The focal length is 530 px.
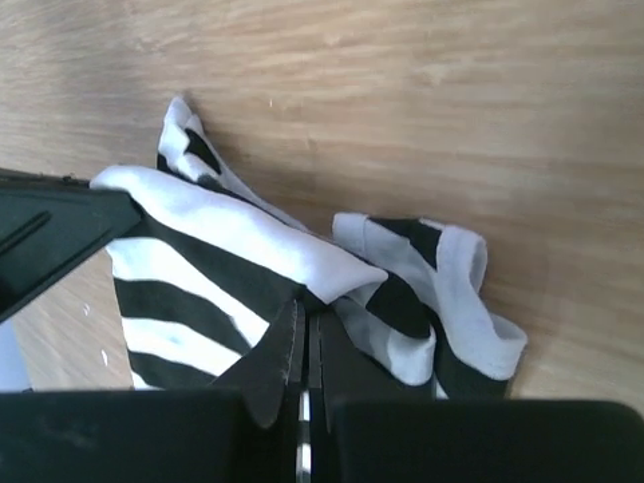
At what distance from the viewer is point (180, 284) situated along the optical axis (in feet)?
0.684

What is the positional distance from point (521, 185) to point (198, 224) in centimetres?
10.7

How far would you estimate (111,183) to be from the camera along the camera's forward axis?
0.222 meters

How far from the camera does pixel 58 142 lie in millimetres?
355

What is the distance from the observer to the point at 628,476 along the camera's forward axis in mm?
31

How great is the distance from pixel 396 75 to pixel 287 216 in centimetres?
7.2

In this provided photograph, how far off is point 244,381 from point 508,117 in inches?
3.52

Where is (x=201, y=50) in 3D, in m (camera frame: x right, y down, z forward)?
(-0.048, -0.076, 0.209)

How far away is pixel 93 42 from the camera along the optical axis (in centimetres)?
27.5

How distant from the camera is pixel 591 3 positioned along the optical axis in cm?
10.8

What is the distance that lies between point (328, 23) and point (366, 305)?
0.281 ft

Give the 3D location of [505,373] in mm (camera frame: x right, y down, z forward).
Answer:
(48, 35, 136)

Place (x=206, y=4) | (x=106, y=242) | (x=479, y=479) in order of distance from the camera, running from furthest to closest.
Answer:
(x=106, y=242), (x=206, y=4), (x=479, y=479)

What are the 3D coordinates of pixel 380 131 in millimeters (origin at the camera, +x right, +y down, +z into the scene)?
(18, -33, 157)

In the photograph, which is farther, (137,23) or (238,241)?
(137,23)

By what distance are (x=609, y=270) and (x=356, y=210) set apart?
0.257 feet

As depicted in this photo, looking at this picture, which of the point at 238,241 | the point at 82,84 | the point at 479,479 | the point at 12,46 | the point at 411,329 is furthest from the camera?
the point at 12,46

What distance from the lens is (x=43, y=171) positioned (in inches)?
15.65

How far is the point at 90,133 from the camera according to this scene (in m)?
0.311

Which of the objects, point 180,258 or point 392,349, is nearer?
point 392,349

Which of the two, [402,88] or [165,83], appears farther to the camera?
[165,83]

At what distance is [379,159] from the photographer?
0.527ft

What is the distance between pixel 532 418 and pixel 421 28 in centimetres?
12.5
